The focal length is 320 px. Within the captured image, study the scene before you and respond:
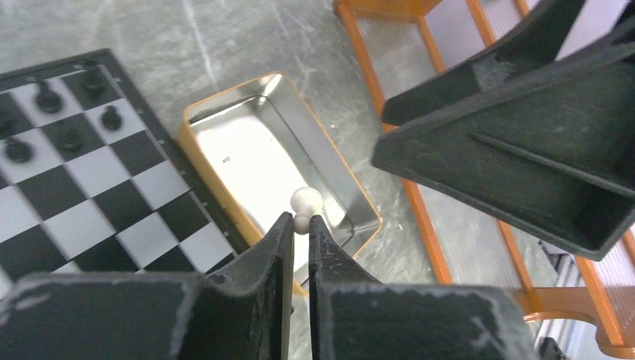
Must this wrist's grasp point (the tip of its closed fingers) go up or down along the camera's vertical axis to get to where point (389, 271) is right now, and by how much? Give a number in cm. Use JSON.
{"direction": "down", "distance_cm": 8.9}

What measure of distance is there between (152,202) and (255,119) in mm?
136

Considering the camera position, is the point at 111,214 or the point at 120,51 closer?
the point at 111,214

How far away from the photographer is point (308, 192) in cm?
15.5

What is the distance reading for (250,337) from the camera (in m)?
0.054

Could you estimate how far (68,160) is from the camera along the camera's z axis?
0.784 feet

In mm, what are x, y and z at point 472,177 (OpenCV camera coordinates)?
(57, -2, 118)

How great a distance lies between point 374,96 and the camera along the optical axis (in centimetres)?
42.5

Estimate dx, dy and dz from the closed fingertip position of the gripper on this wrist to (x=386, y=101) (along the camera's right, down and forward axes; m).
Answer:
(0.048, -0.065, 0.041)

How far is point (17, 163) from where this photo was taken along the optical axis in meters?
0.223

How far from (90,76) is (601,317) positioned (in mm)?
506

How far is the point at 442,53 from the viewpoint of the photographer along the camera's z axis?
556 mm

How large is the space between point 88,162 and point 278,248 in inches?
8.69

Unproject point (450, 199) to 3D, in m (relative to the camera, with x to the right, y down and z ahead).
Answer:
(0.195, 0.026, 0.470)

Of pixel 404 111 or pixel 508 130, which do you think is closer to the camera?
pixel 508 130

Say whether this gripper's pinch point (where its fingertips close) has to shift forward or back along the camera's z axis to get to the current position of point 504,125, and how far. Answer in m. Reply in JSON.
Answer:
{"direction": "back", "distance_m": 0.041}

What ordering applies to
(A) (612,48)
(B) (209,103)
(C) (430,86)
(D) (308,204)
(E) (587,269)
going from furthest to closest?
(E) (587,269) → (B) (209,103) → (C) (430,86) → (D) (308,204) → (A) (612,48)

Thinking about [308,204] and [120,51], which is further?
[120,51]

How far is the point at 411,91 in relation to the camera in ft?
0.608

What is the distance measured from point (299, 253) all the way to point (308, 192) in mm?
45

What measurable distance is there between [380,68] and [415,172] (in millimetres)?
378

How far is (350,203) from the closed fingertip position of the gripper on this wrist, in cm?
21.3

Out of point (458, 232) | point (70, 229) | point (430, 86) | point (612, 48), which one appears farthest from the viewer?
point (458, 232)

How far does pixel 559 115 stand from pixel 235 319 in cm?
11.3

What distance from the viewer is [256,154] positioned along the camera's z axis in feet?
1.098

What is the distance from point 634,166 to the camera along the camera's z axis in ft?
0.324

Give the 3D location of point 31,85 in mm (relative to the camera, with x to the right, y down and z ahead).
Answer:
(-214, -73, 241)
